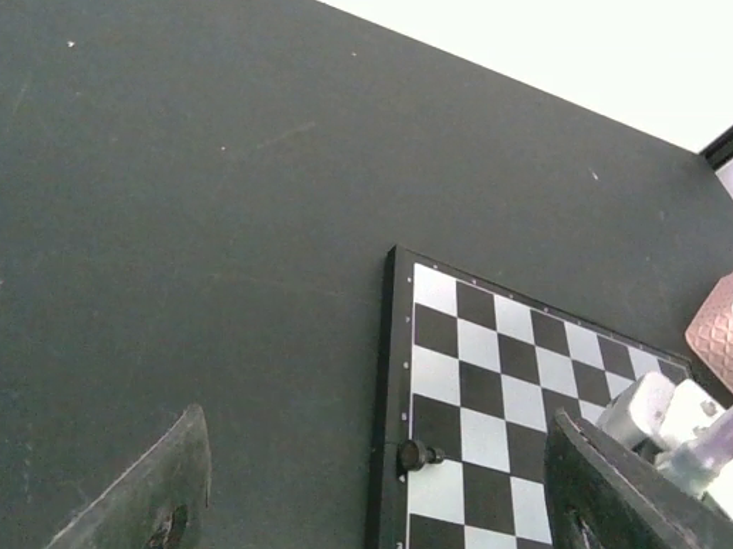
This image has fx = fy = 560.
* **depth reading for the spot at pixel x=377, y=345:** 33.9cm
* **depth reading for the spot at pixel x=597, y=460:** 7.4cm
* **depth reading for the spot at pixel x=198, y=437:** 9.3cm
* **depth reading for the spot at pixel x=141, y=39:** 40.1cm
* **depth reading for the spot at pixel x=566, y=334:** 40.3cm
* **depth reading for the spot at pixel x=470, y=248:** 43.3cm
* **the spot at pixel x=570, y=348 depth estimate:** 39.5cm
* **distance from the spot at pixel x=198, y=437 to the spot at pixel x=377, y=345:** 24.9cm
